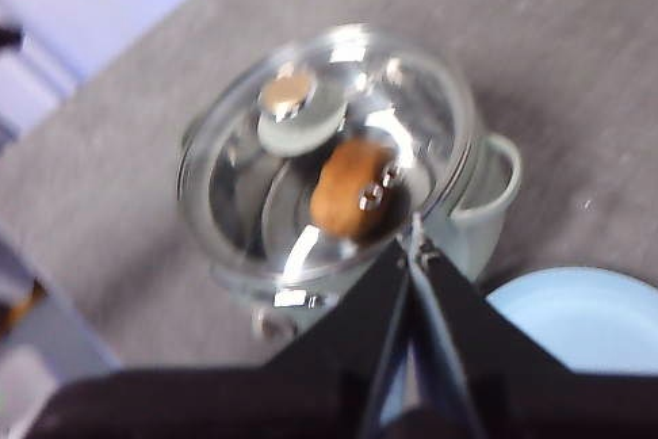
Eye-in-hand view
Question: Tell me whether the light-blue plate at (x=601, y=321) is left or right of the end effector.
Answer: right

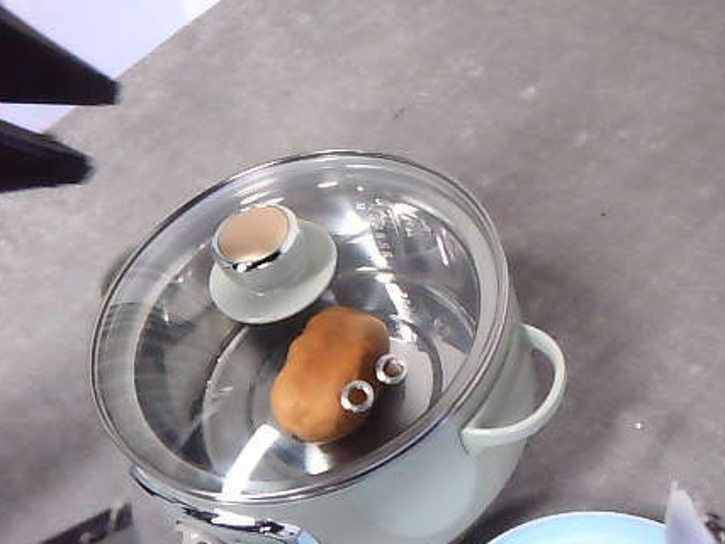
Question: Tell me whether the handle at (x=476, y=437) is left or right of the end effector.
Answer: right

